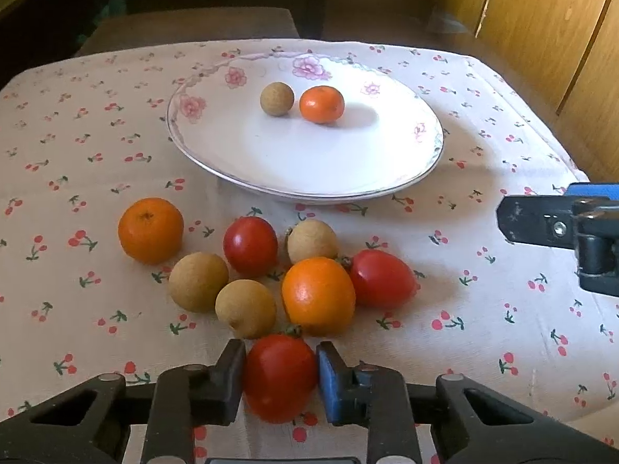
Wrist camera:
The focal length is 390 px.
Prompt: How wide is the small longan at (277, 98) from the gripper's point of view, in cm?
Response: I'd say 2.5 cm.

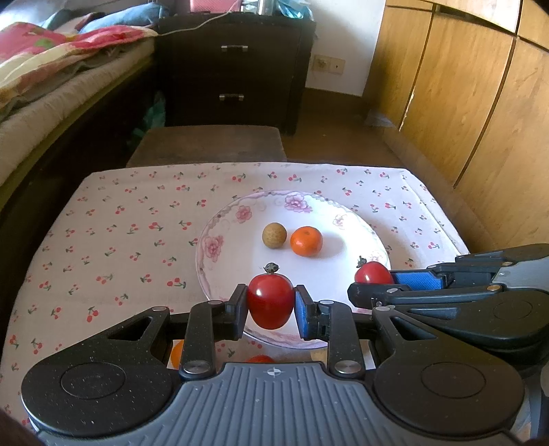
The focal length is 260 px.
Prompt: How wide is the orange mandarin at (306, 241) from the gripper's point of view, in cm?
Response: I'd say 3.3 cm.

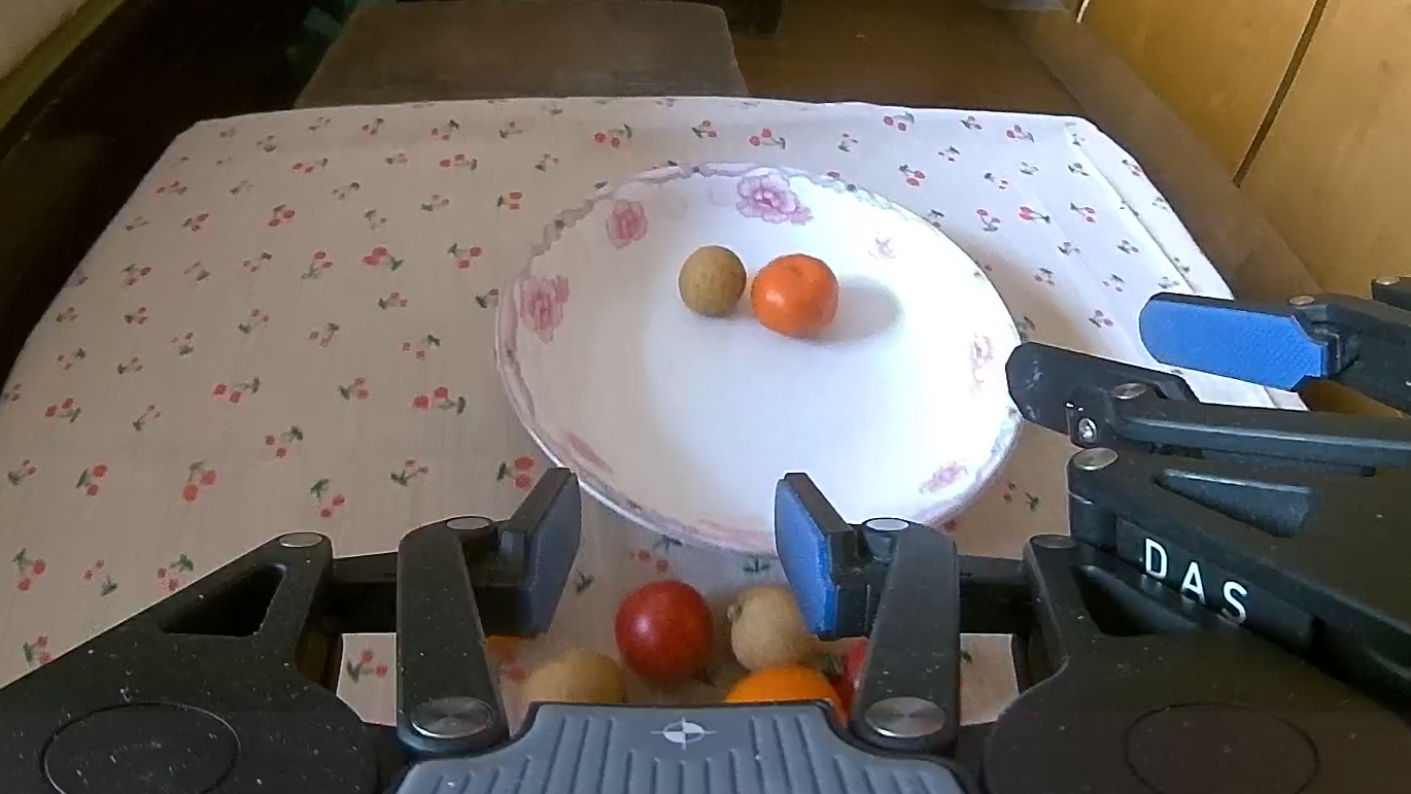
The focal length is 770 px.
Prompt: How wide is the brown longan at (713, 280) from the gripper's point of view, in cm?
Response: I'd say 2.6 cm.

